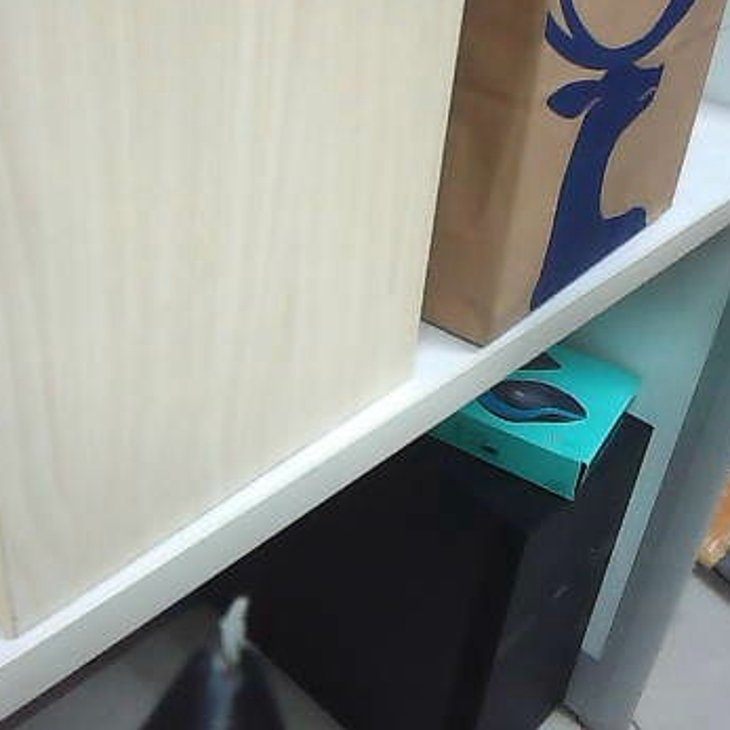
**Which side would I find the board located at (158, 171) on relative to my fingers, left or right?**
Left, I think.

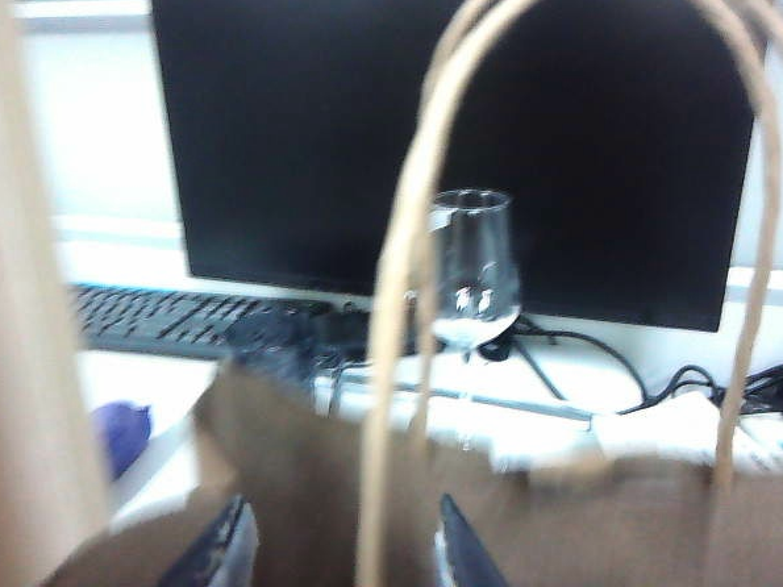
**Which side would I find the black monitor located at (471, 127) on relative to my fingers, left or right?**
Right, I think.

